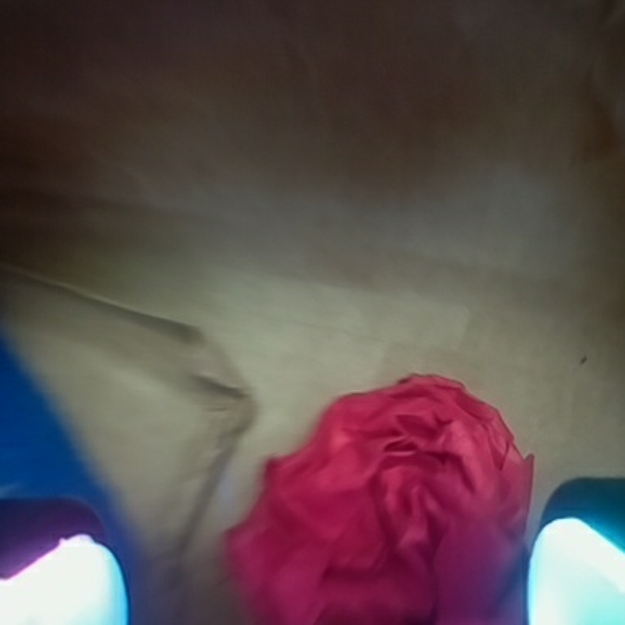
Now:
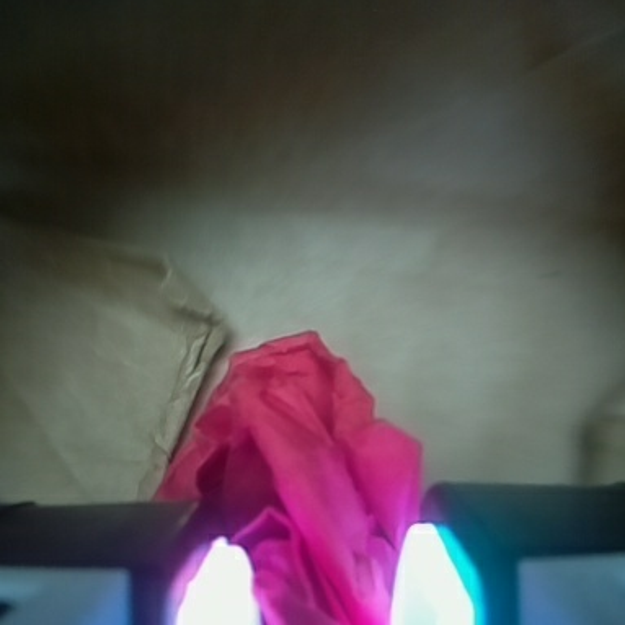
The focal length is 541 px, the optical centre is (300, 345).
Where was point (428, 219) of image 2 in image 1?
[463, 297]
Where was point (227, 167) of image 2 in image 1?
[259, 230]
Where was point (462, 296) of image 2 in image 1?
[495, 377]
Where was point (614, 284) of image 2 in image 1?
out of view
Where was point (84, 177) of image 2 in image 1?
[105, 229]
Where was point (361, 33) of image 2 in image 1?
[420, 108]
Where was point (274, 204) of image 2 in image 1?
[306, 272]
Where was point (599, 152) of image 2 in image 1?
out of view
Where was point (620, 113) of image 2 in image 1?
out of view
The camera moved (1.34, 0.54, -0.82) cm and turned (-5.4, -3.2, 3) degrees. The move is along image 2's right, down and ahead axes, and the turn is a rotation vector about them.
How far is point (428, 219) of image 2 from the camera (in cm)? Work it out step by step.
Match in image 1: (463, 297)
Lens distortion: small
With the camera's turn undone = (463, 297) rotated by (5.4, 3.2, -3) degrees = (495, 234)
Parallax in x = 495 - 428 = 67 px
Pixels from centre = 495 - 300 = 195 px
Depth = (focal length * move right - pixels from centre * move ahead) / parallax = (541 * 1.34 - 195 * (-0.82)) / 67 = (724.94 - (-159.9)) / 67 = 884.84 / 67 = 13.2 cm
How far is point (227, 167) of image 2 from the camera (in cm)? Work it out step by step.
Match in image 1: (259, 230)
Lens distortion: small
With the camera's turn undone = (259, 230) rotated by (5.4, 3.2, -3) degrees = (281, 177)
Parallax in x = 281 - 227 = 54 px
Pixels from centre = 281 - 300 = -19 px
Depth = (focal length * move right - pixels from centre * move ahead) / parallax = (541 * 1.34 - (-19) * (-0.82)) / 54 = (724.94 - 15.58) / 54 = 709.36 / 54 = 13.1 cm
